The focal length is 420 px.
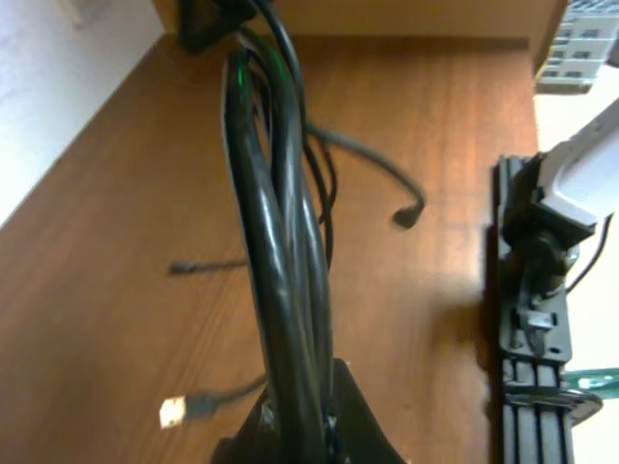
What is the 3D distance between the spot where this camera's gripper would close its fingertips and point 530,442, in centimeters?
38.2

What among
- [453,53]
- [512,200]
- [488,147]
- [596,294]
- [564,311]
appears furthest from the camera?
[596,294]

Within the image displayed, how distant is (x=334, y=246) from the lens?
22.13 inches

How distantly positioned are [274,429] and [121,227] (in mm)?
640

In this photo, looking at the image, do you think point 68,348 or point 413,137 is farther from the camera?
point 413,137

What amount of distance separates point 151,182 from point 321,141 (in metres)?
0.285

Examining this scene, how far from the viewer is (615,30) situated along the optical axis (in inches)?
66.03

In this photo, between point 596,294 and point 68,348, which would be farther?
point 596,294

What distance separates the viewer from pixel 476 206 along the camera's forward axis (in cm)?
57.0

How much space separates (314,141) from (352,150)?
0.077 meters

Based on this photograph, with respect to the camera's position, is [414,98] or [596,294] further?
[596,294]

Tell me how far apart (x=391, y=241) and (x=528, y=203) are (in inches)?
8.35

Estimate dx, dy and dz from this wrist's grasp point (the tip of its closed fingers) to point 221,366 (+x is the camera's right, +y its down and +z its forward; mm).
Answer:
(-103, 121, 390)

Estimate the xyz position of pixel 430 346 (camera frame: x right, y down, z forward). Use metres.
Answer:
(0.135, 0.127, 0.464)

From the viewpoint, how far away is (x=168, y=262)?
0.587 metres

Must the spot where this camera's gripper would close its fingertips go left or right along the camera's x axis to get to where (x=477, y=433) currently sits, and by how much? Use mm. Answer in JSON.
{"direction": "right", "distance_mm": 165}

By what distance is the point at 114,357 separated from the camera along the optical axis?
51.0 centimetres

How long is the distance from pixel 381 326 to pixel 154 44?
2.796 feet

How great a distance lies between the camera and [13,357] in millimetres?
531

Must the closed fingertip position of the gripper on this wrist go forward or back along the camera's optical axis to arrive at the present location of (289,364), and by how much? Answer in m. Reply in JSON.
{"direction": "back", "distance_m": 0.032}

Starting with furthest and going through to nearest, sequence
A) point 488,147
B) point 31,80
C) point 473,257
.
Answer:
point 31,80 > point 488,147 > point 473,257

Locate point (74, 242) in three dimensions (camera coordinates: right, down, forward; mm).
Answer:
(-352, 16, 634)

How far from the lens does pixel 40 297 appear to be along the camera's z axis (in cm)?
58.2

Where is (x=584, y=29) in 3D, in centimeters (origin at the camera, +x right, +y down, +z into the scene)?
(115.2, -84.9, 170.1)

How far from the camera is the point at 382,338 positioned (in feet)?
1.567

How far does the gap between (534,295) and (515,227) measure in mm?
105

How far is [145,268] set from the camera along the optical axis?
585 millimetres
